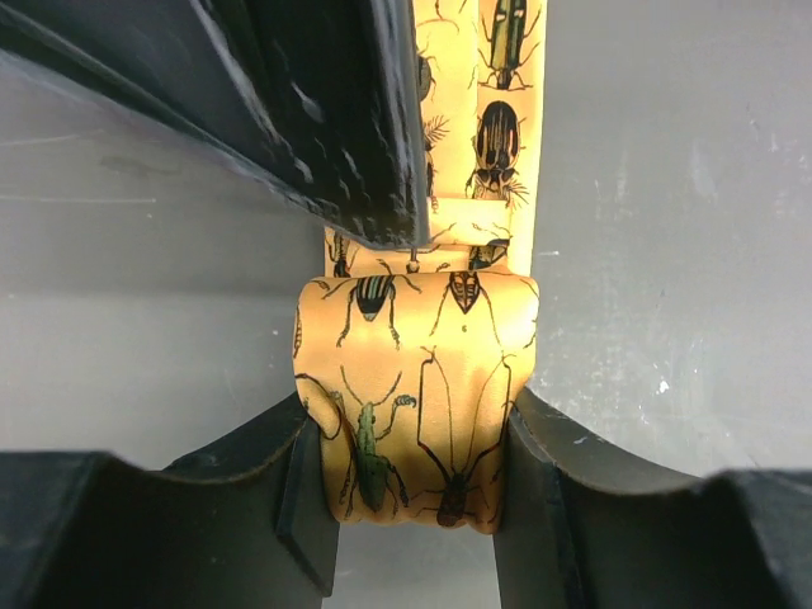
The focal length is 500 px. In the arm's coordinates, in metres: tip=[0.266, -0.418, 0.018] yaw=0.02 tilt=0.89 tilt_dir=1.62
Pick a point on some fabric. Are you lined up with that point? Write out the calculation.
Fabric: at (415, 339)
Spot straight below the gripper: (415, 369)
Offset right in the image ~ 0.002 m
Offset up in the image ~ 0.011 m
Image right, in the arm's axes = (cos(yaw), sin(yaw)) = (cos(0.02), sin(0.02)) = (1.000, 0.020)
Image up, in the arm's axes = (-sin(yaw), cos(yaw)) = (-0.020, 1.000)
Move = offset right * image right + offset up * image up = 0.002 * (1.000, 0.020) + 0.011 * (-0.020, 1.000) = (0.002, 0.011) m
New position = tip + move = (0.266, -0.418) + (0.002, 0.011) = (0.268, -0.407) m
Distance to move = sqrt(0.002**2 + 0.011**2) = 0.011 m
Lined up (within 0.02 m)? 0.011 < 0.02, so yes
